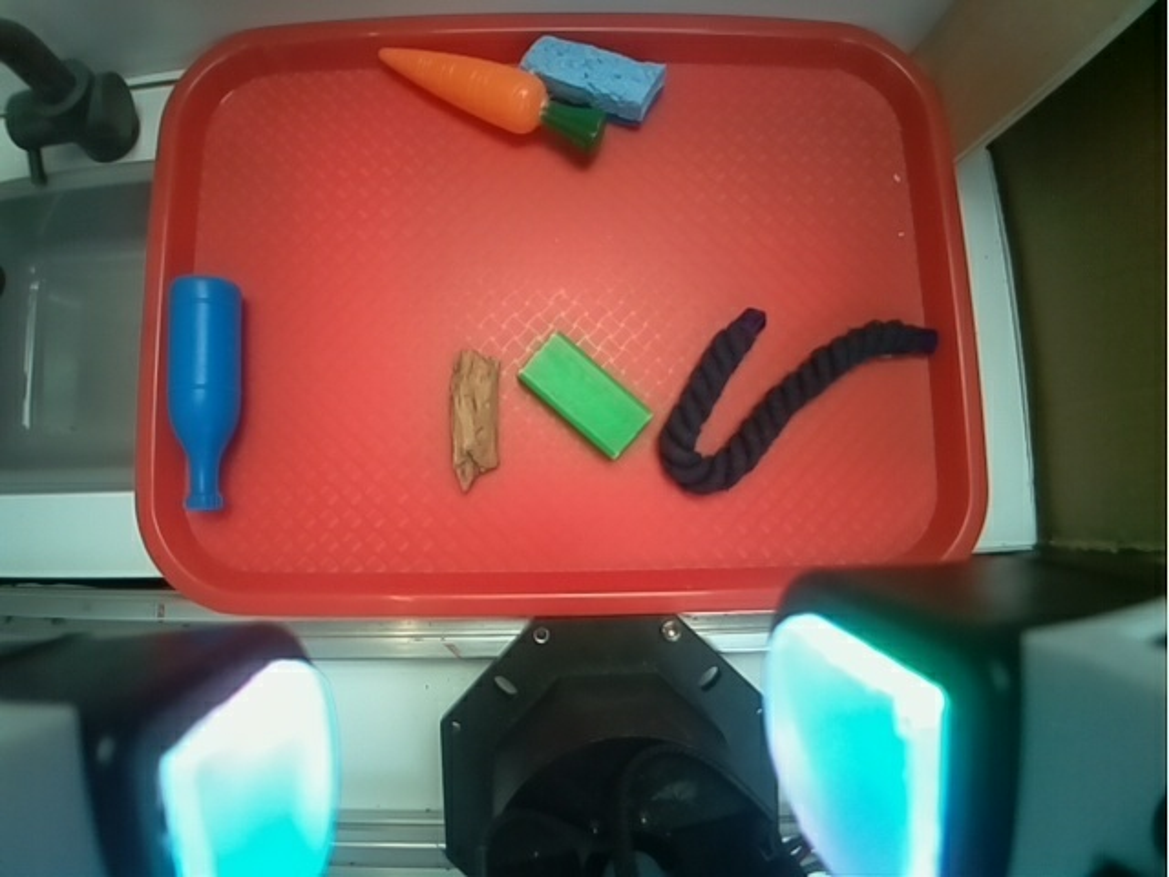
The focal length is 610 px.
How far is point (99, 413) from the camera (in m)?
0.296
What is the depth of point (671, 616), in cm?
26.9
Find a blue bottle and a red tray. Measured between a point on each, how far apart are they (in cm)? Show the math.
Blue bottle: pixel (205, 380), depth ~ 26.8 cm
Red tray: pixel (366, 258), depth ~ 29.7 cm
Difference in the image plane ~ 9.1 cm
Depth difference = 29.7 - 26.8 = 2.9 cm
Total distance = sqrt(difference in the image plane**2 + depth difference**2) = sqrt(9.1**2 + 2.9**2) = 9.6 cm
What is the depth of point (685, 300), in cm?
29.9
